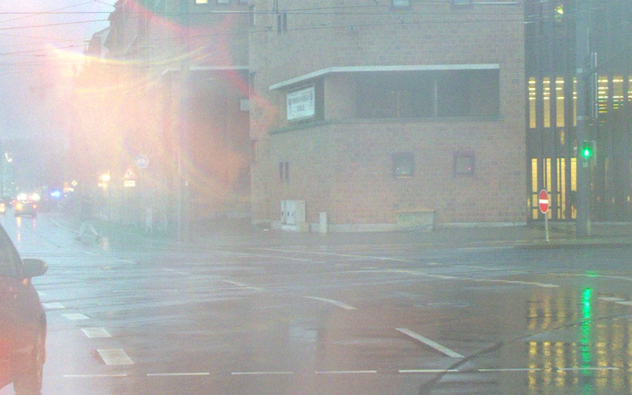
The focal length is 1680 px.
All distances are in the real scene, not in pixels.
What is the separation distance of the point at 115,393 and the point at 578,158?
57.7m

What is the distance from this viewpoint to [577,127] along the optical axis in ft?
217

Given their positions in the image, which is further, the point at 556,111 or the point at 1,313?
the point at 556,111

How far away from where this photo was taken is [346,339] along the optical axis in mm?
68349

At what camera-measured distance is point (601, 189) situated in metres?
58.1

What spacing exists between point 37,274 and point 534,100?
5767cm

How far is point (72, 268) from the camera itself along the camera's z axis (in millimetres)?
9620

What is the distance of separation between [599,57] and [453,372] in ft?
150

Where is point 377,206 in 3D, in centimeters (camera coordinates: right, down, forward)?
(244, 34, 6673)

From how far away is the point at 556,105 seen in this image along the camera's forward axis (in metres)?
66.5

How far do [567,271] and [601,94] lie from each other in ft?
92.2

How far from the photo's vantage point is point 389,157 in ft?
219

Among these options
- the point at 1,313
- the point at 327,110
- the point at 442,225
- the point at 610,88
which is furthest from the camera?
the point at 327,110

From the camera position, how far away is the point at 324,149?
232 feet

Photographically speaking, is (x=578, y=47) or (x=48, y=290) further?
(x=578, y=47)

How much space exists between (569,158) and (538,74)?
3.53 m

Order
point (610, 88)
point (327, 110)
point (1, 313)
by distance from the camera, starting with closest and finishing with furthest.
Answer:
point (1, 313) < point (610, 88) < point (327, 110)

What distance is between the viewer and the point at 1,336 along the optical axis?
9.53m

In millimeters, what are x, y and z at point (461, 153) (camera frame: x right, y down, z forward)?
(5786, -1726, 66475)

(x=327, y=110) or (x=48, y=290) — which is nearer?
(x=48, y=290)

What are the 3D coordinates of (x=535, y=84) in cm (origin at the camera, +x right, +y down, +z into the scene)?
(866, -442, 6617)

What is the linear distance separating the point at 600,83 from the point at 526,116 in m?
8.18

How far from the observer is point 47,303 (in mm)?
9592
